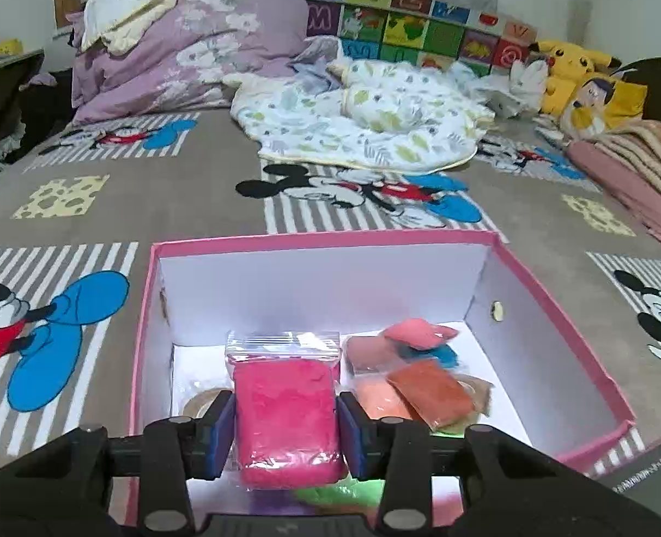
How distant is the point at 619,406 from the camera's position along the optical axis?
0.643 ft

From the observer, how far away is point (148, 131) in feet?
2.635

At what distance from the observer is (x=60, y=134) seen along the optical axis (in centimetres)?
85.7

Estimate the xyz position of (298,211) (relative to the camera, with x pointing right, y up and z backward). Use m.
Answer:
(-0.042, 0.078, -0.547)

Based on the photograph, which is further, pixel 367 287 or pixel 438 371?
pixel 367 287

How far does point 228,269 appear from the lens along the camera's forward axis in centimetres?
29.2

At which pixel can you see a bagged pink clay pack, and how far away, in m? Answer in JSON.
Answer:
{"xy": [284, 420], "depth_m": 0.136}

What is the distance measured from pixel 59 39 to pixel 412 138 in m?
1.484

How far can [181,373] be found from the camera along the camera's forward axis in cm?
30.5

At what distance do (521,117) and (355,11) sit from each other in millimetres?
740

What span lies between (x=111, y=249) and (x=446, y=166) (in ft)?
1.939

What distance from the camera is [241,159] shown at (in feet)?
2.270

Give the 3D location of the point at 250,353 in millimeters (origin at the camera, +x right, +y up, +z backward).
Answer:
(-31, -33, -156)

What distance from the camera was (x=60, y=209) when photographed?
0.510 metres

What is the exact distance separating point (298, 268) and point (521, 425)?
0.745 ft

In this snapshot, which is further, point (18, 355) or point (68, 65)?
point (68, 65)

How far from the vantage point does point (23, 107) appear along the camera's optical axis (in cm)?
106.8

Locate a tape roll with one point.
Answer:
[201,403]

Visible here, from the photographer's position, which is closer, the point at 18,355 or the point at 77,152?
the point at 18,355
